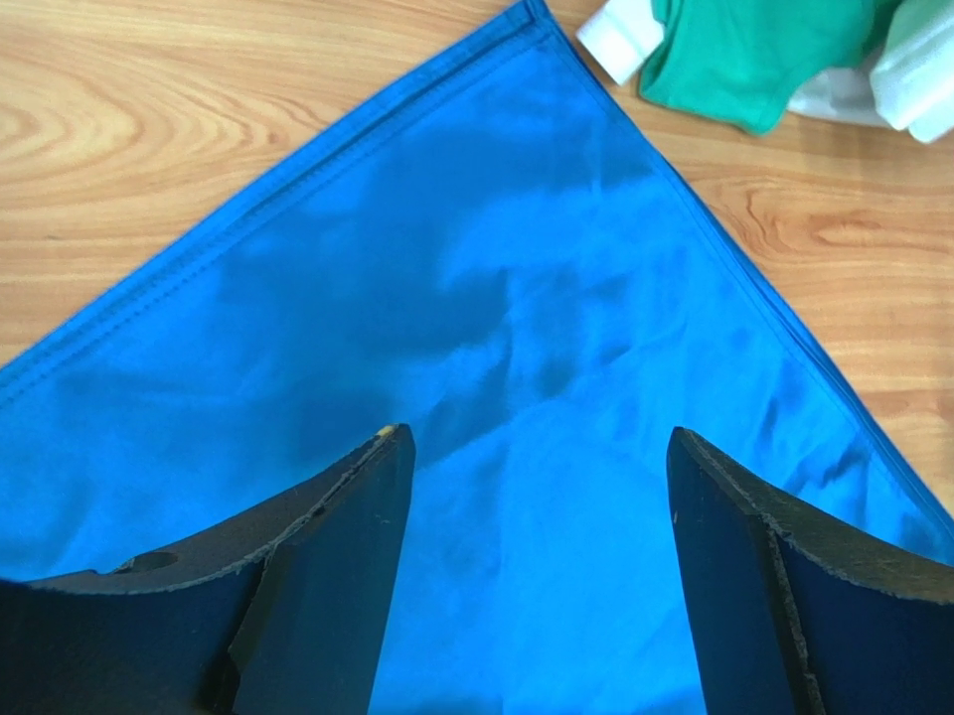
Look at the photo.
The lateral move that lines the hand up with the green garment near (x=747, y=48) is 4 inches right.
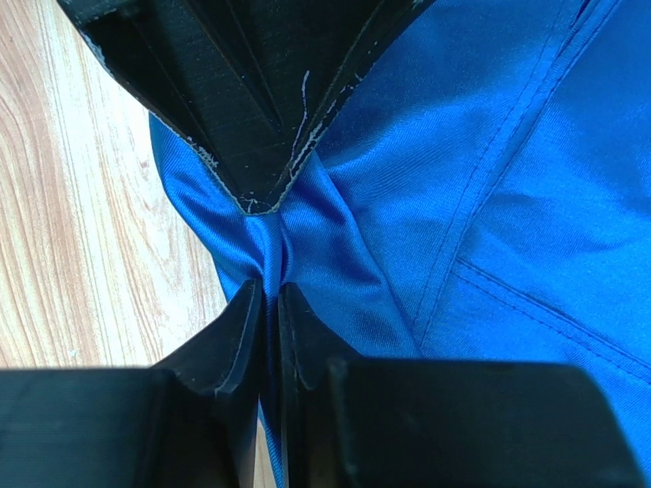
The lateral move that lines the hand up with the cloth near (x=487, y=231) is 3 inches right.
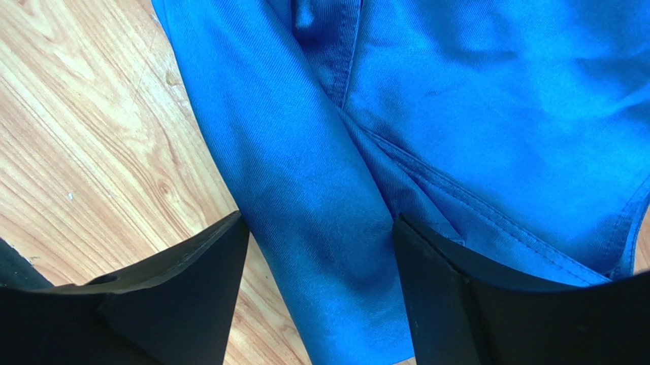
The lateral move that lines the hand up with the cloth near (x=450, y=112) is 2 inches right.
